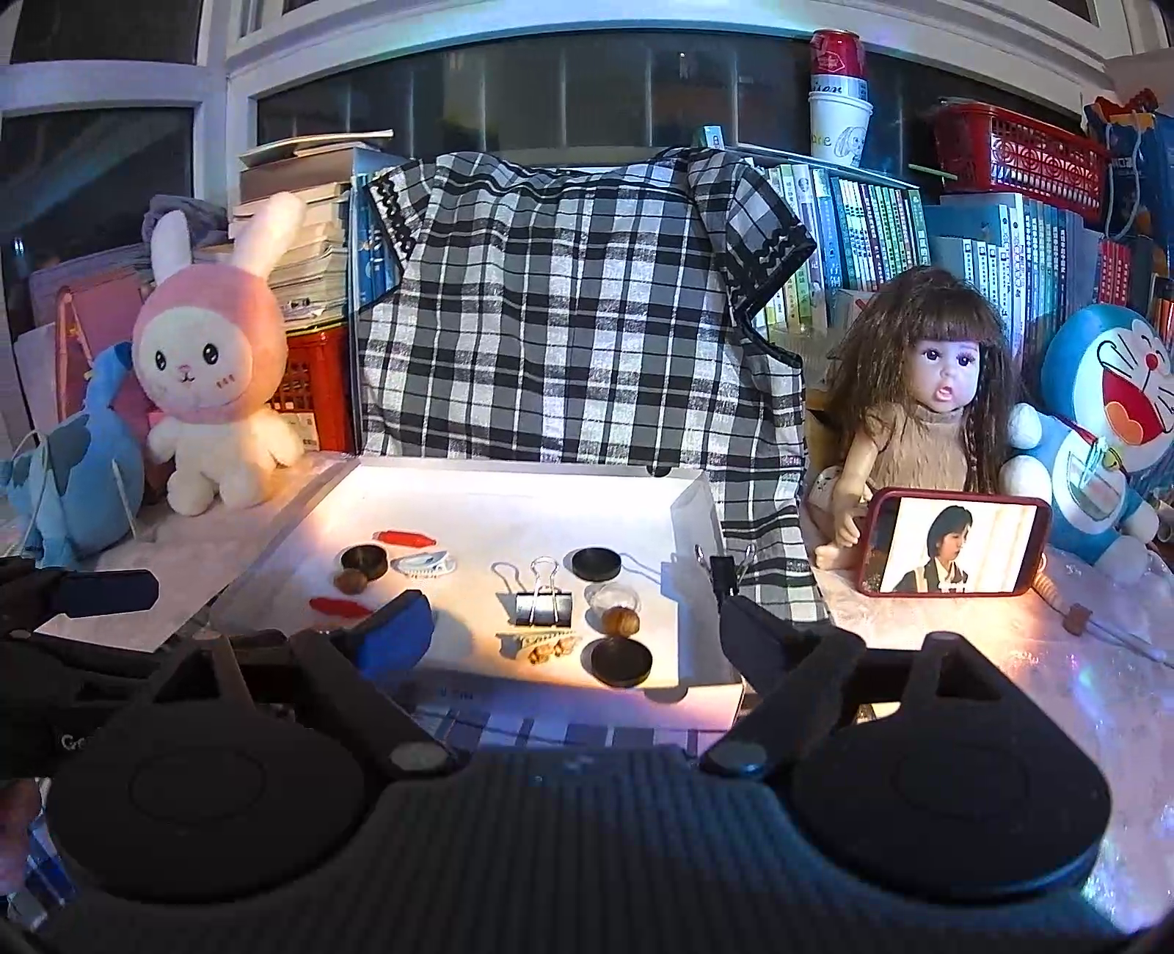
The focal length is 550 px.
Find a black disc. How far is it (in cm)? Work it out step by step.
Position in the image: (621, 664)
Edges: (590, 658), (651, 667)
Size in pixels = sqrt((651 - 590)^2 + (667 - 658)^2) = 62 px
True size: about 3.4 cm
Depth = focal length * true size / size in pixels = 550 * 3.4 / 62 = 30.2 cm
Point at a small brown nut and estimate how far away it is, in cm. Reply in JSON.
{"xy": [621, 621], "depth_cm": 30.2}
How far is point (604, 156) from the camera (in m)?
0.674
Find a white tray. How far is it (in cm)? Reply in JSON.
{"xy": [495, 514], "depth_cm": 43.4}
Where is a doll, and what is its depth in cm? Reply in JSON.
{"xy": [919, 392], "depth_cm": 35.3}
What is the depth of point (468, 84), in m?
0.658
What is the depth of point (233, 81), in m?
0.594
